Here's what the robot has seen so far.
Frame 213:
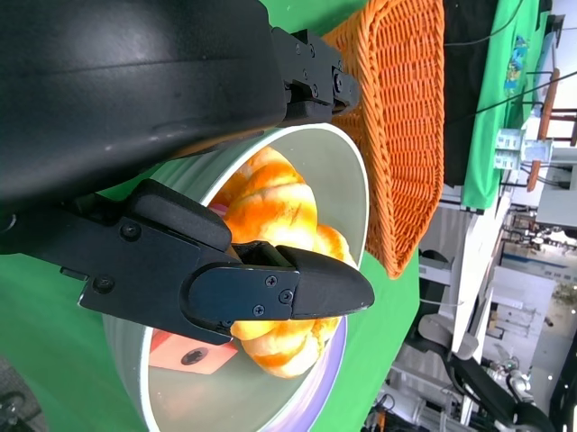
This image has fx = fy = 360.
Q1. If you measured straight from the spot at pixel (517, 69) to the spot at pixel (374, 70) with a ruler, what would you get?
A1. 801 mm

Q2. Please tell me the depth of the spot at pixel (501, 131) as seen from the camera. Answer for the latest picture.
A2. 884 mm

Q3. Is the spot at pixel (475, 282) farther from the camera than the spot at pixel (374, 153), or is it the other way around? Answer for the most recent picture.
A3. The spot at pixel (475, 282)

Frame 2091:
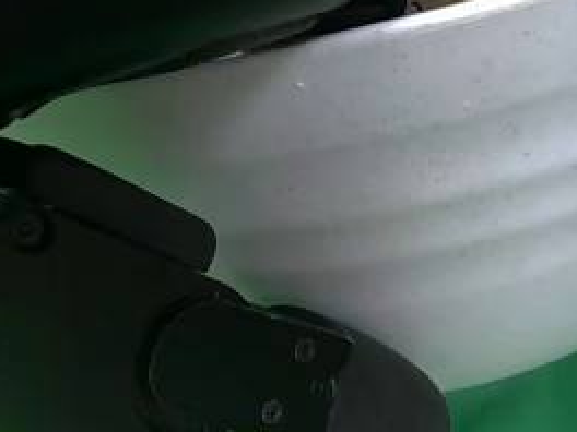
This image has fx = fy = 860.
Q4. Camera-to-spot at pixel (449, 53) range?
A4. 108 mm

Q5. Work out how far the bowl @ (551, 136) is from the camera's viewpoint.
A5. 117 mm

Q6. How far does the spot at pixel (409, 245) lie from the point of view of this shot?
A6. 133 mm

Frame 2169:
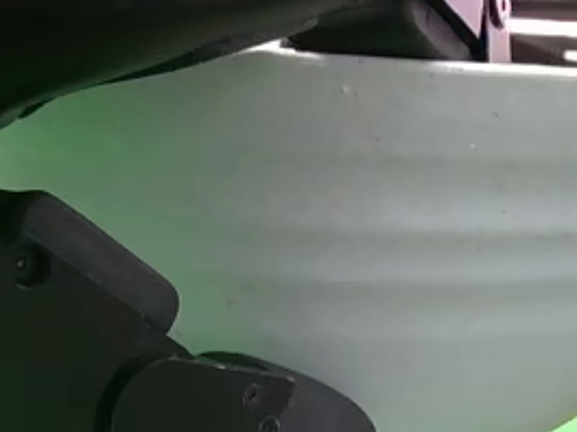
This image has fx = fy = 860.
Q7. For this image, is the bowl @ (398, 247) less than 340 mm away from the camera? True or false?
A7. True

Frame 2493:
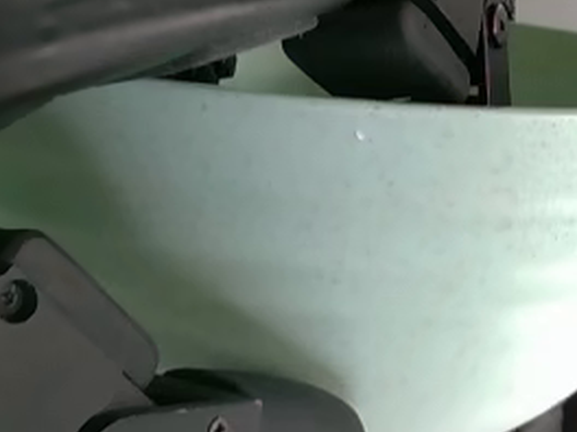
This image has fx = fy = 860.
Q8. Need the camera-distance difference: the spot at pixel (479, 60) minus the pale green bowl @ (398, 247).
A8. 27 mm

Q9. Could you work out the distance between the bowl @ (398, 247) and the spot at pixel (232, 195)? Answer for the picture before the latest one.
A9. 29 mm

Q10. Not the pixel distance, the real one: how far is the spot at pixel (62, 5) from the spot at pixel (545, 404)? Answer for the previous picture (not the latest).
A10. 143 mm

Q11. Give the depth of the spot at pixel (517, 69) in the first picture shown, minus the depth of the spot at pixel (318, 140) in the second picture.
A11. 730 mm

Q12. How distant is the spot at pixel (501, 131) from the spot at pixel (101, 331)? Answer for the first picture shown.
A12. 971 mm

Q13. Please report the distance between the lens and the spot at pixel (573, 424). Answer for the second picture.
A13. 162 mm

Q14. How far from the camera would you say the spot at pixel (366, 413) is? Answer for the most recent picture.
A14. 160 mm

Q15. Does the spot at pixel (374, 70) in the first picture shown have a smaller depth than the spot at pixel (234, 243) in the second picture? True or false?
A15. False

